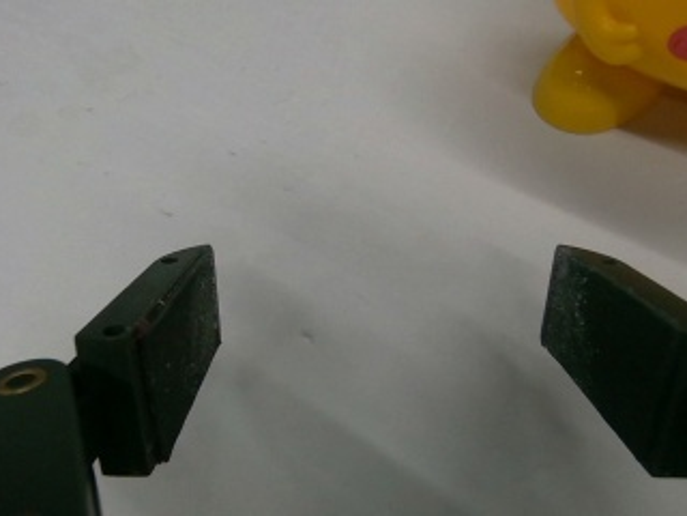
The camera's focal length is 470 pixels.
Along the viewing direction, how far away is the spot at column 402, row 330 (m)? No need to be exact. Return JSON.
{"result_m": 0.12}

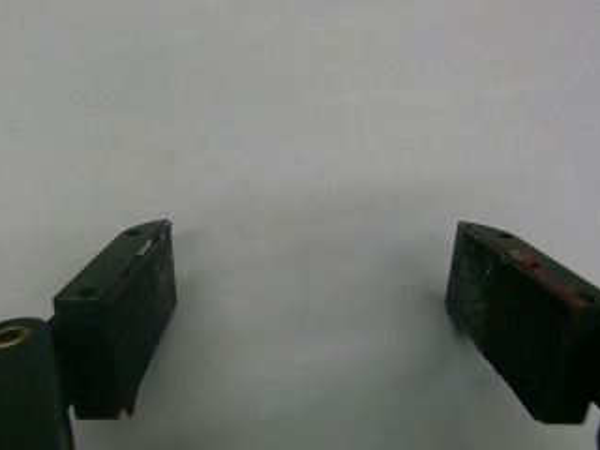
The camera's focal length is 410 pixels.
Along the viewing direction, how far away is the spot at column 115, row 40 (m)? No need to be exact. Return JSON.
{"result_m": 0.16}

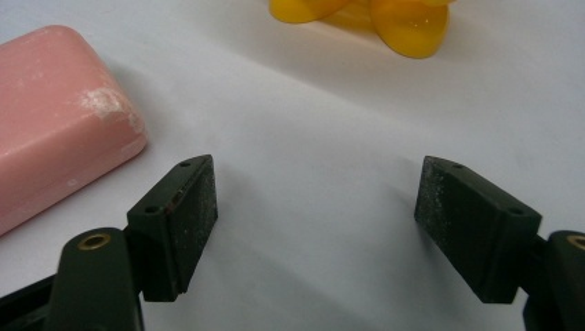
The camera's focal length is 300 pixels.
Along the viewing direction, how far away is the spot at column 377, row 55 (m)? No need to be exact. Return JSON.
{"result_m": 0.14}

